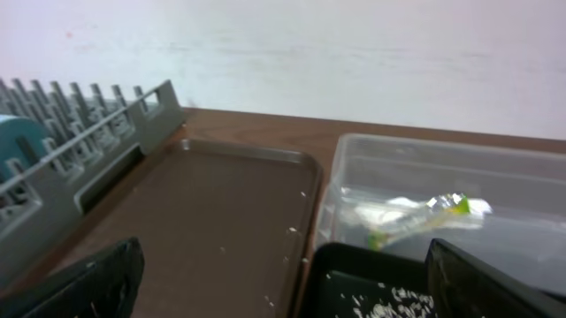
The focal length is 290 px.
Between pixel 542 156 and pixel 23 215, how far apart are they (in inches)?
24.11

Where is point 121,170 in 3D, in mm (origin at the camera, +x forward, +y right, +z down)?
(478, -266, 22)

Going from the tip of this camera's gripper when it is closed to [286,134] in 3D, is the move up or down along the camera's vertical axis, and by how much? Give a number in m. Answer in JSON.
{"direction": "up", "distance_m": 0.082}

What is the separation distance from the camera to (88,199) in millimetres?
417

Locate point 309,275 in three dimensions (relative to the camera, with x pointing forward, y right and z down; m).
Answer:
(0.285, 0.029, 0.117)

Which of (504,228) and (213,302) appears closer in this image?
(213,302)

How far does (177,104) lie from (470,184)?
1.813 ft

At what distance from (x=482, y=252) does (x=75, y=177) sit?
535 millimetres

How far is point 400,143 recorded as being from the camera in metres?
0.370

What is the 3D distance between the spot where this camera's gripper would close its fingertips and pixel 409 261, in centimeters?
24.4

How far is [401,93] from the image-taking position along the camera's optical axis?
56.4 cm

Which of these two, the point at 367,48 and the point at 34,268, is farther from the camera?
the point at 367,48

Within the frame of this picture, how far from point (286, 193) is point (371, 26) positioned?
0.338 m

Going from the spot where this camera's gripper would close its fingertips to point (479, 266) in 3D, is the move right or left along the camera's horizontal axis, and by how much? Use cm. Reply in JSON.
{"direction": "right", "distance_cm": 5.1}

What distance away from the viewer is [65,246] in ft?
1.190

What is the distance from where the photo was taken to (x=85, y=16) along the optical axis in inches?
25.41

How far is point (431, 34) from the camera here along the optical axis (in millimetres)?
497

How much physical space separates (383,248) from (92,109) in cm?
70.4

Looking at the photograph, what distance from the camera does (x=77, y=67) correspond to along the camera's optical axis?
727mm

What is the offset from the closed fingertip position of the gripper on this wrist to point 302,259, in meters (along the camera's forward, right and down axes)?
(0.247, 0.027, 0.086)

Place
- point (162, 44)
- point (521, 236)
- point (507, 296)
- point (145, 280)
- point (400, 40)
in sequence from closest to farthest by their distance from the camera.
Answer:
point (507, 296) → point (145, 280) → point (521, 236) → point (400, 40) → point (162, 44)

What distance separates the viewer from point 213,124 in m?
0.632

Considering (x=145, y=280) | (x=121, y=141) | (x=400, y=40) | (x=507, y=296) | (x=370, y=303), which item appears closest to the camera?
(x=507, y=296)

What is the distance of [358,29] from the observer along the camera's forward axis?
52.3 centimetres

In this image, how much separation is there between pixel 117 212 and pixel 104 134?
0.126 m

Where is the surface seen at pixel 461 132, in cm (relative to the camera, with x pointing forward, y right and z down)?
(57.5, 36.5, -5.2)
